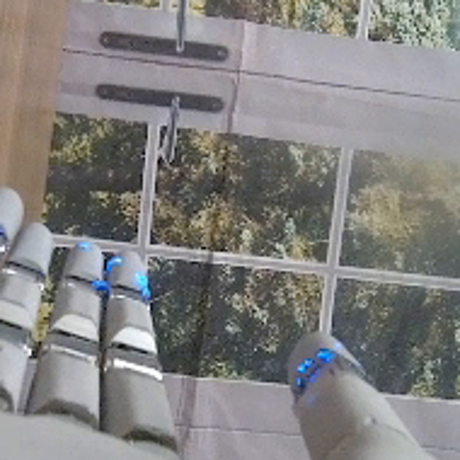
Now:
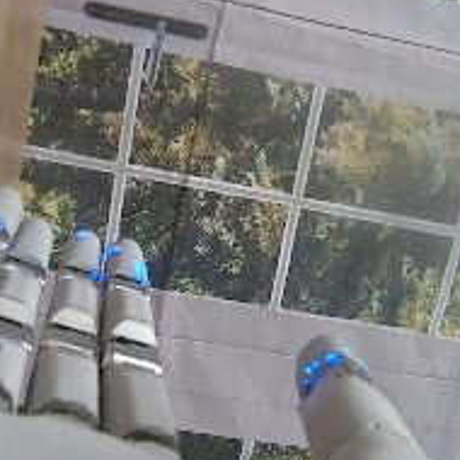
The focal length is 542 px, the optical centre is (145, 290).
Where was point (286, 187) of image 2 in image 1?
[320, 256]
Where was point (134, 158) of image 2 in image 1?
[154, 238]
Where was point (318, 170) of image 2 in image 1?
[352, 236]
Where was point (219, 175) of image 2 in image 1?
[246, 249]
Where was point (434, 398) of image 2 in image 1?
out of view
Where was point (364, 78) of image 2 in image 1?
[392, 137]
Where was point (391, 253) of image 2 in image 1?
[440, 318]
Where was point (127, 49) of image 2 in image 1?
[141, 128]
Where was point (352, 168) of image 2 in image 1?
[388, 231]
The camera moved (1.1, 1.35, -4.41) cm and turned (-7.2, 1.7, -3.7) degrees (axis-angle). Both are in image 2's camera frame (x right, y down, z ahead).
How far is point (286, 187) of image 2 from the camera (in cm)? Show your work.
Match in image 1: (320, 256)
Lens distortion: small, but non-square pixels can throw off triangulation
Depth: about 59.1 cm
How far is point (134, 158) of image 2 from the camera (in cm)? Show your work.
Match in image 1: (154, 238)
Lens distortion: small, but non-square pixels can throw off triangulation
Depth: about 57.4 cm
